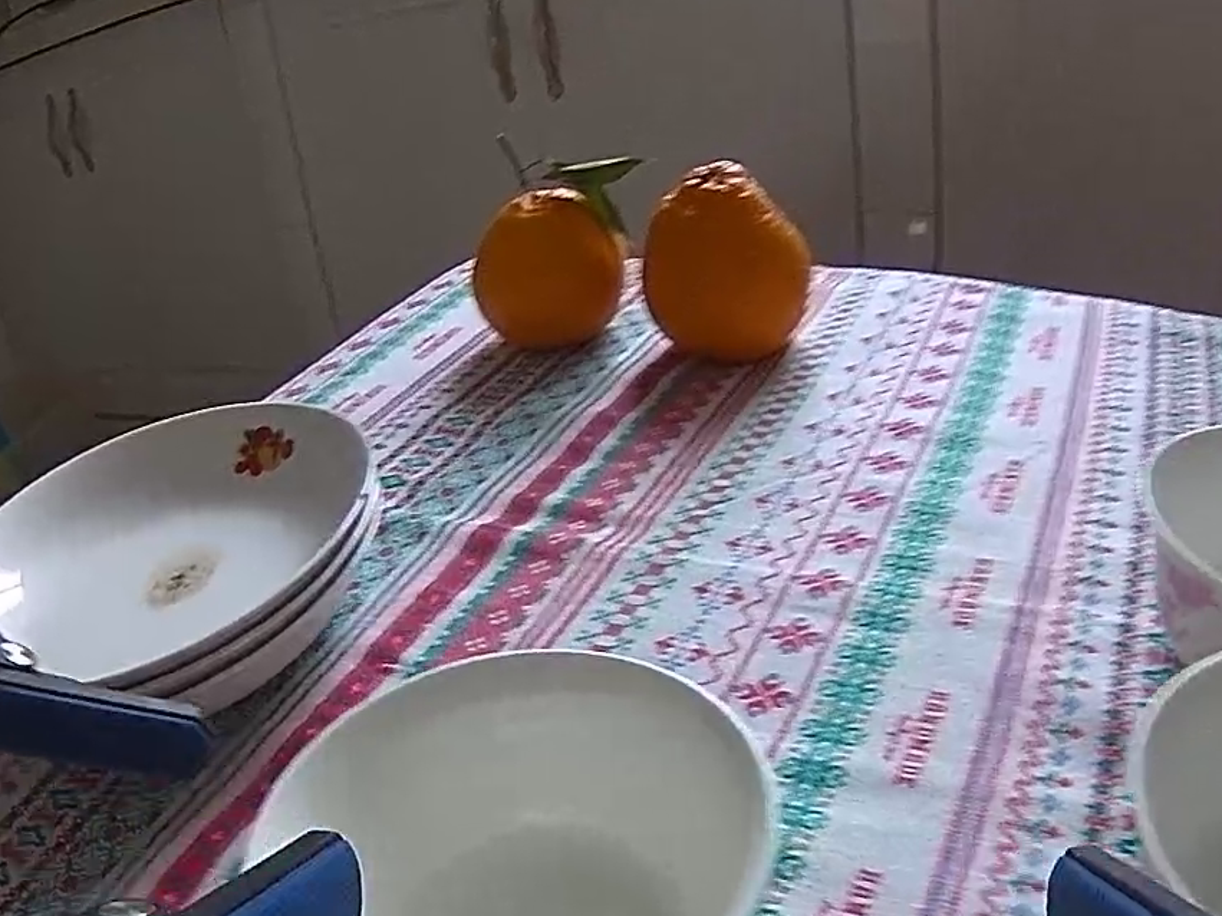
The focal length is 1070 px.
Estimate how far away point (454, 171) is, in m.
1.217
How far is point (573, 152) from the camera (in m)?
1.157
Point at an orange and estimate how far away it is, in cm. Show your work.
Location: (724, 267)
Edge pixels: (662, 203), (786, 345)
Apparent span = √((786 - 662)² + (345 - 203)²) = 189 px
Actual span ≈ 8.7 cm
Distance from the camera = focal length · actual span / apparent span = 1070 · 8.7 / 189 = 49.3 cm
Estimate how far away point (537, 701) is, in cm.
24.9
